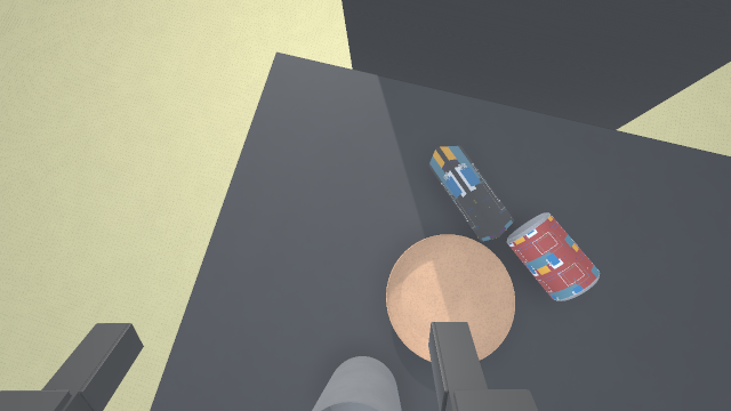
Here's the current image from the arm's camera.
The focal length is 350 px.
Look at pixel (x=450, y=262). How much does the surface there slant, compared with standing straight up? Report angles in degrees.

90

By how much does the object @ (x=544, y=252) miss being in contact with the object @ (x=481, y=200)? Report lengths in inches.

0.5

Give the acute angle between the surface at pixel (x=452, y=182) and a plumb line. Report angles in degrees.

1

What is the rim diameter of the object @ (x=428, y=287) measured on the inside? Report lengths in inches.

7.4

